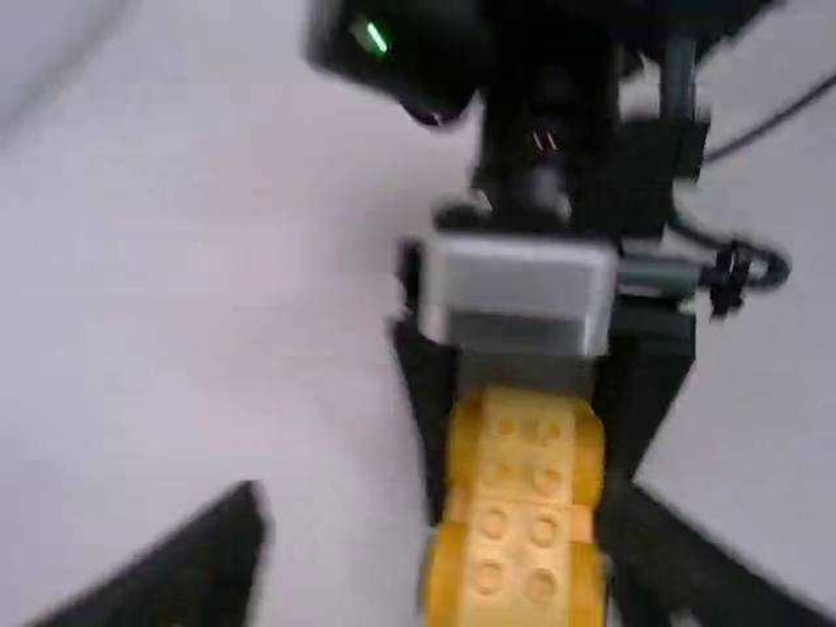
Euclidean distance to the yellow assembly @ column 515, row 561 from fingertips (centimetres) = 8.6
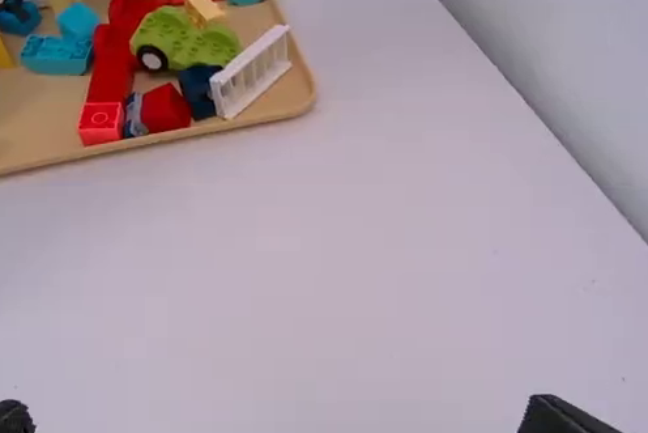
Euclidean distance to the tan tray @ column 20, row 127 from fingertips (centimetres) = 43.7
